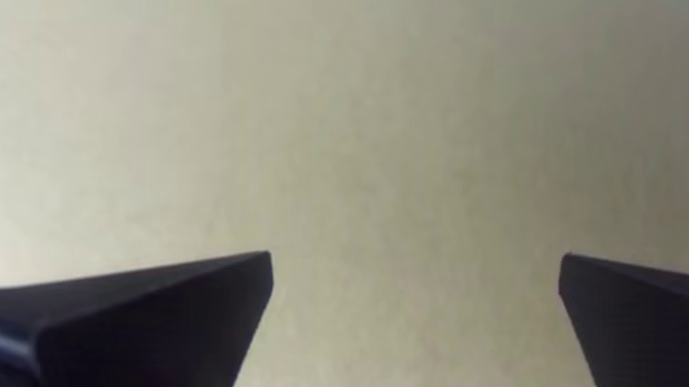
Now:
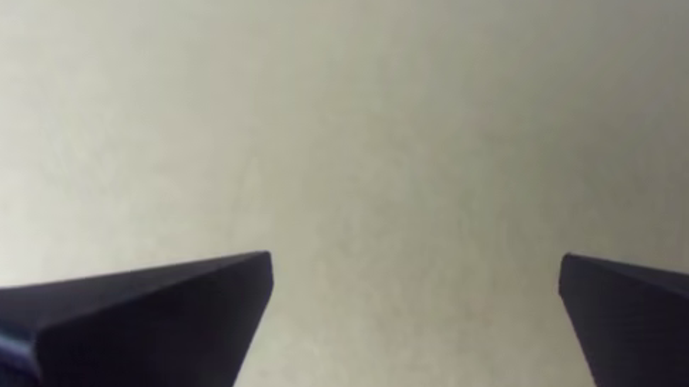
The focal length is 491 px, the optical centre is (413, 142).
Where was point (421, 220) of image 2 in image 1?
[405, 233]
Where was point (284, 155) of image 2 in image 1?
[272, 167]
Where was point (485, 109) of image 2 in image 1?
[471, 123]
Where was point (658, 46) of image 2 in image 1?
[648, 58]
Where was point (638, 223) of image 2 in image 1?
[620, 237]
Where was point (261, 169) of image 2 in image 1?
[250, 181]
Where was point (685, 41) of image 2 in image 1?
[675, 54]
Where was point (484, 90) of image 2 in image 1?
[471, 103]
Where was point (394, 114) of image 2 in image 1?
[381, 127]
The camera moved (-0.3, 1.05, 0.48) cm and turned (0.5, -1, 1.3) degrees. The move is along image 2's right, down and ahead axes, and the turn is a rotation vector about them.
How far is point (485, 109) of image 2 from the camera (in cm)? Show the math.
In image 1: (471, 123)
Lens distortion: small
With the camera's turn undone = (471, 123) rotated by (-0.5, 1, -1.3) degrees = (479, 126)
Shift in y = 126 - 109 = 17 px
Pixels from centre = 126 - 142 = -16 px
Depth = (focal length · move down - pixels from centre · move ahead) / shift = (491 · 1.05 - (-16) · 0.48) / 17 = (515.55 - (-7.68)) / 17 = 523.23 / 17 = 30.8 cm
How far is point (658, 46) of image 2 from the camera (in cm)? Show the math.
In image 1: (648, 58)
Lens distortion: too large to triangulate
Depth ≈ 42.4 cm
